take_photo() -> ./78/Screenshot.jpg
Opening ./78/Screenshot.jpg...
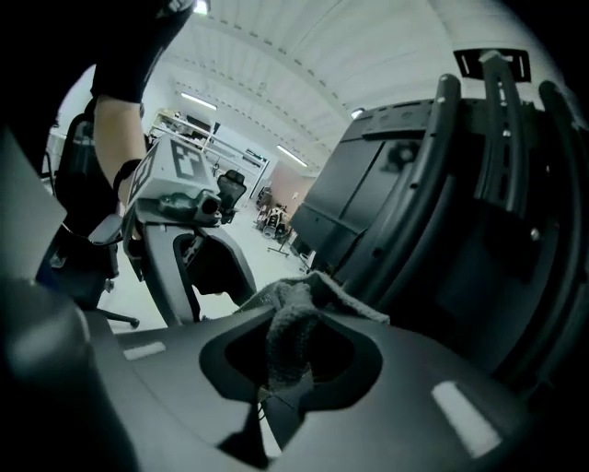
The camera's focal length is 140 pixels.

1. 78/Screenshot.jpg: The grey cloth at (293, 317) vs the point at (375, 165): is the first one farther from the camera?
no
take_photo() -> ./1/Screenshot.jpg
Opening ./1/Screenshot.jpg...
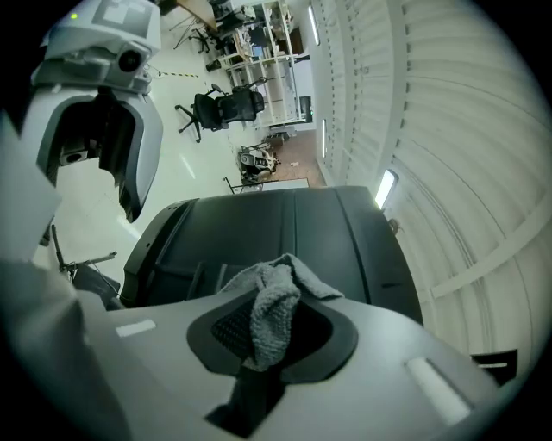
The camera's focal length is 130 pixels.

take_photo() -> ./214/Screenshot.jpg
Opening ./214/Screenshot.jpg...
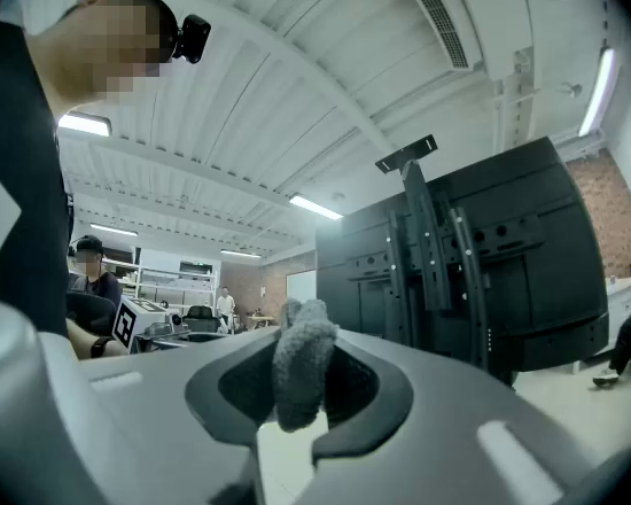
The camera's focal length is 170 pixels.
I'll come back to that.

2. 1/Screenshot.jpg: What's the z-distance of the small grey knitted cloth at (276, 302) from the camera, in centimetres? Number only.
7.0
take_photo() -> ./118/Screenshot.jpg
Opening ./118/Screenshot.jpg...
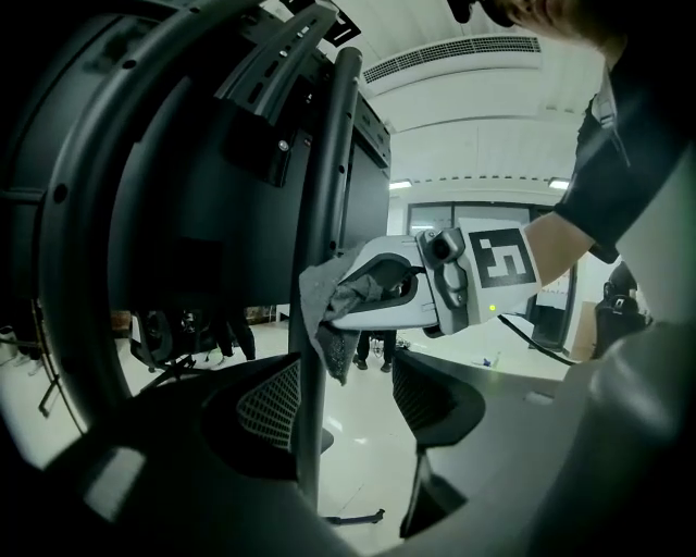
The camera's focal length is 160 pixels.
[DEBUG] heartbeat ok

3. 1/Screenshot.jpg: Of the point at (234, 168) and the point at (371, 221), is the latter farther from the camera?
no
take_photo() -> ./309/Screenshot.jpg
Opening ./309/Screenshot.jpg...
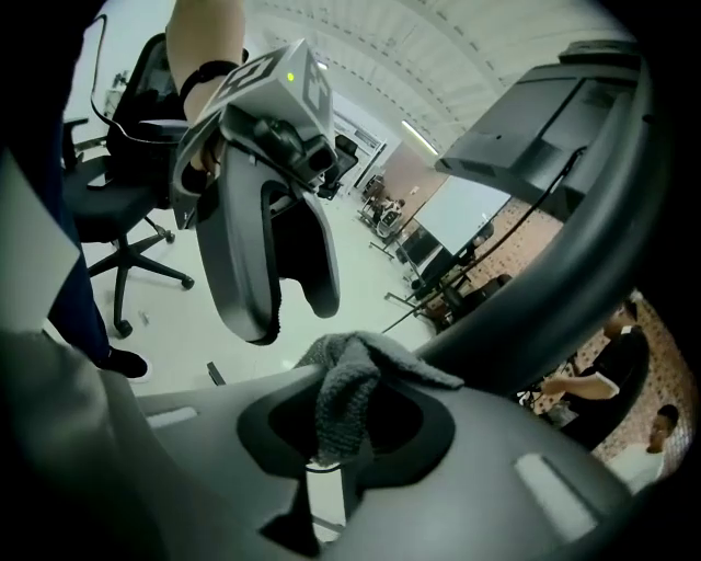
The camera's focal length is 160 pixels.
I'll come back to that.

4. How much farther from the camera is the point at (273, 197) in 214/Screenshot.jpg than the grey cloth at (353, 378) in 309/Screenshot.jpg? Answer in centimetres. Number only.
253.3
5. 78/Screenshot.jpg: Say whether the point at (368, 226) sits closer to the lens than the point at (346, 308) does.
no
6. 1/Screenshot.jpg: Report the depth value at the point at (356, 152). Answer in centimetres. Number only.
243.5
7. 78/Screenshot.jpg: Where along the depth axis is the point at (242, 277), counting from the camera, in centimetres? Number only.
13.5
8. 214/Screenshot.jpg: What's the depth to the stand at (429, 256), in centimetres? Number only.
48.6
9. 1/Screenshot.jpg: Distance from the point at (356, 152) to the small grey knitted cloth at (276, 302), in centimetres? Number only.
334.3
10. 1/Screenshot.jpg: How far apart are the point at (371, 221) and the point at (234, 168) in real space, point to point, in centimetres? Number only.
330.9
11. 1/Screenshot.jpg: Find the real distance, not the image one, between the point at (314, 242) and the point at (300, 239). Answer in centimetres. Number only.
2.7
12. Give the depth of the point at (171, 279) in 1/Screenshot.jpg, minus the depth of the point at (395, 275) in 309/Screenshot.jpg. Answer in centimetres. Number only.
-235.2
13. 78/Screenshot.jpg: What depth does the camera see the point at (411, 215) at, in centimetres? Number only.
13.7
